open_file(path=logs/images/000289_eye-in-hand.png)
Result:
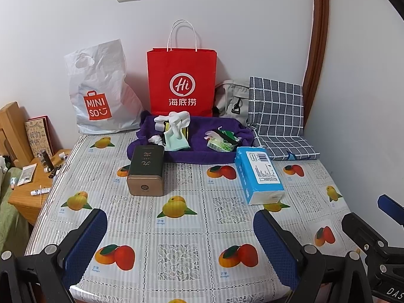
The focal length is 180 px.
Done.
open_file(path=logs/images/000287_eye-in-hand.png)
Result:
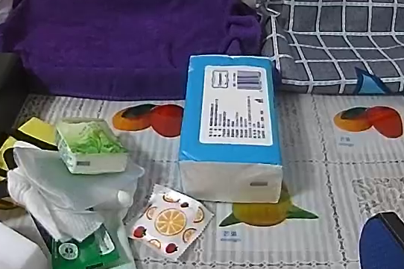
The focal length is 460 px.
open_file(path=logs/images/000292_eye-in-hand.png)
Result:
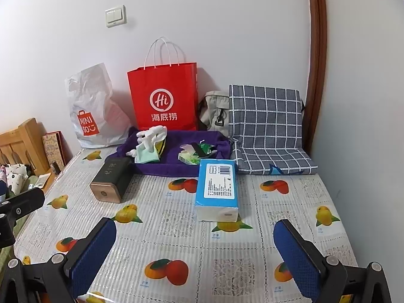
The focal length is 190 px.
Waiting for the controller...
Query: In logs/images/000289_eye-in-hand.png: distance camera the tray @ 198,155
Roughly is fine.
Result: Approximately 50 cm.
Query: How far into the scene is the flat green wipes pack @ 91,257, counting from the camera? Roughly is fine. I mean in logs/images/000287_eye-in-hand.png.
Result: The flat green wipes pack @ 91,257 sits about 35 cm away.
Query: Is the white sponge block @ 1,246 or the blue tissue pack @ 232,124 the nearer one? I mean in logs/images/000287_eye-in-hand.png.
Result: The closer one is the white sponge block.
